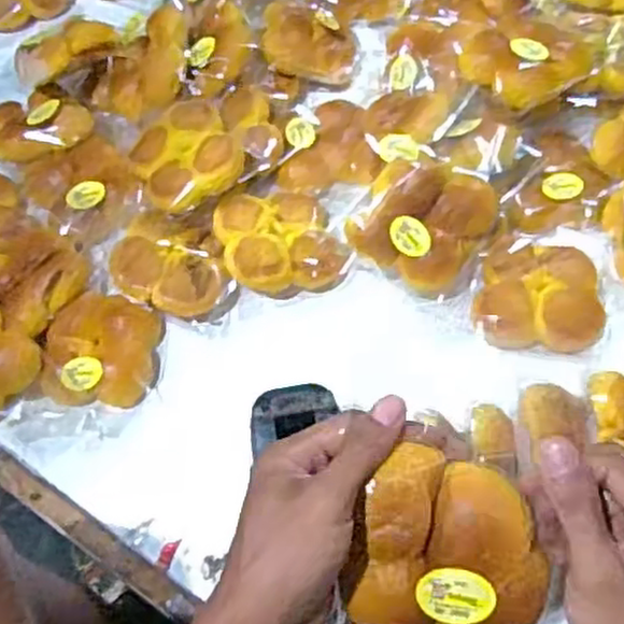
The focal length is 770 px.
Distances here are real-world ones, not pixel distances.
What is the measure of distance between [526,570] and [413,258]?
33.6cm

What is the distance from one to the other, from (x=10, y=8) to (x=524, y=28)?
0.606 metres

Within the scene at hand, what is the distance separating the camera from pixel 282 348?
29.22 inches

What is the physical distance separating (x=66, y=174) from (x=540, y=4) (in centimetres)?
53.9

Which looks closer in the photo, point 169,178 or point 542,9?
point 169,178

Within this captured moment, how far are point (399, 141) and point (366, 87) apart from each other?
0.432ft

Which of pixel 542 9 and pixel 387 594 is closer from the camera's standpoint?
pixel 387 594

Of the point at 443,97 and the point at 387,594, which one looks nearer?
the point at 387,594

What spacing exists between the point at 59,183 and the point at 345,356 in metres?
0.342

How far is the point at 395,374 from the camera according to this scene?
74.3cm

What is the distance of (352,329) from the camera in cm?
74.8

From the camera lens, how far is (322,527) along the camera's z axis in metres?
0.380

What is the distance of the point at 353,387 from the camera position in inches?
29.32

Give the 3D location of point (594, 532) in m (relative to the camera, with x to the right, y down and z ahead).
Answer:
(0.134, 0.104, 0.369)

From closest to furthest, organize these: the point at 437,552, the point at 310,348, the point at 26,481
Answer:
the point at 437,552
the point at 26,481
the point at 310,348

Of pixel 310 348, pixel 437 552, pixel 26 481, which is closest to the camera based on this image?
pixel 437 552

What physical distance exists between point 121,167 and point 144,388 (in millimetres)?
233

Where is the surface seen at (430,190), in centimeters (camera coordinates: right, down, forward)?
(10.5, -10.8, 67.5)

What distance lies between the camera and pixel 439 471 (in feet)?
1.294

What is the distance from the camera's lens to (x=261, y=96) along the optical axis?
0.783 meters

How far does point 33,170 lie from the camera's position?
797 millimetres

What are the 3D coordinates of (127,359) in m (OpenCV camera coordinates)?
(-0.169, 0.043, 0.706)

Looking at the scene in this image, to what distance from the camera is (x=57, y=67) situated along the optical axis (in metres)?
0.811
